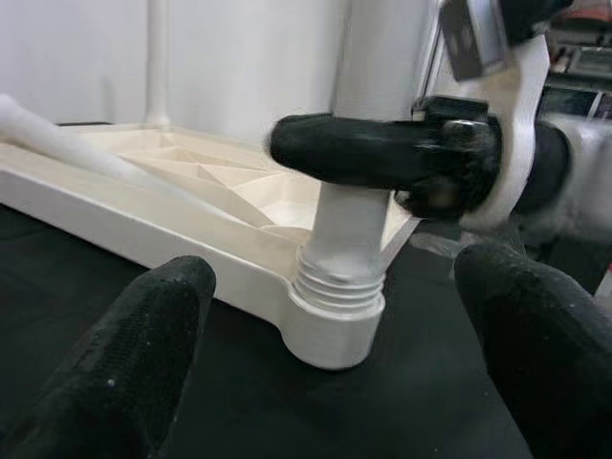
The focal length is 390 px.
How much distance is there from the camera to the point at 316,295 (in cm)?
19.8

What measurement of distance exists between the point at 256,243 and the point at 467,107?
14.3 centimetres

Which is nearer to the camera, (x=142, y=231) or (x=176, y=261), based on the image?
(x=176, y=261)

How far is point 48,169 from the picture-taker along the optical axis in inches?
12.70

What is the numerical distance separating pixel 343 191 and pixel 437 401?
0.417 feet

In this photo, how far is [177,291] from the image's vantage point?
78mm

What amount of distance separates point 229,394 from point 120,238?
14.6 cm

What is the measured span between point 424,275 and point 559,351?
12.16 inches

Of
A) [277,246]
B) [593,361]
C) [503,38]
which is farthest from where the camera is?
[277,246]

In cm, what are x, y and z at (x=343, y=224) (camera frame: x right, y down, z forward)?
(1.6, -0.3, 18.9)

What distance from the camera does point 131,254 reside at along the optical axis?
0.908 feet

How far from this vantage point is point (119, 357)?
0.201 feet

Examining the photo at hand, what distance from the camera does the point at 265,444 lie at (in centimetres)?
17.4

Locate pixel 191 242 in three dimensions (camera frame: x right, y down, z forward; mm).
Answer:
(-74, 8, 247)

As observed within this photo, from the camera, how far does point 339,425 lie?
0.627 ft

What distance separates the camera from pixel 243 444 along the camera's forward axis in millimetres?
172

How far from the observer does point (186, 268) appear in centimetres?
8.8

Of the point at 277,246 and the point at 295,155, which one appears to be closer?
the point at 295,155

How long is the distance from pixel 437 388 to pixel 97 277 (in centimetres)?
23.4

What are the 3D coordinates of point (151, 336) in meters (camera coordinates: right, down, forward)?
(-0.027, 0.018, 0.067)

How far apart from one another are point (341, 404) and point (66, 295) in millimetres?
186

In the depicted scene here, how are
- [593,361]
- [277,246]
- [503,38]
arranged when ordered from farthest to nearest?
[277,246], [503,38], [593,361]

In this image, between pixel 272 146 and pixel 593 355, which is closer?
pixel 593 355
